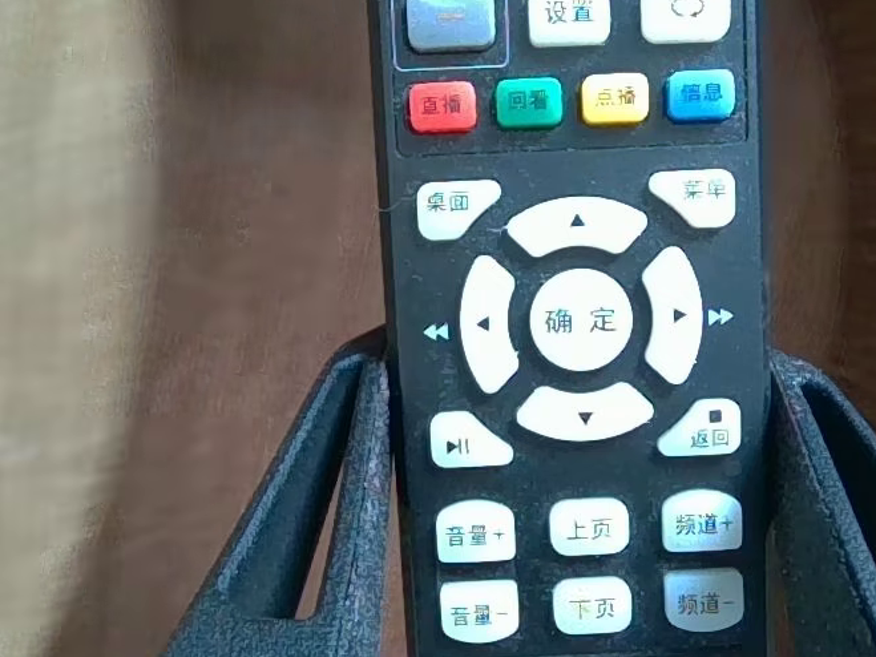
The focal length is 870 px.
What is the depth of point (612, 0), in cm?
10.0
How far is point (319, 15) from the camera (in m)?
0.24
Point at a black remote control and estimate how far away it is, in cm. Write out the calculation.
Location: (573, 307)
Edge pixels: (392, 387), (767, 378)
Size in pixels = sqrt((767 - 392)**2 + (387 - 378)**2) = 375 px
Real size ~ 4.5 cm
Distance from the camera = focal length * real size / size in pixels = 870 * 4.5 / 375 = 10.4 cm
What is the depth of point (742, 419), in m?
0.10
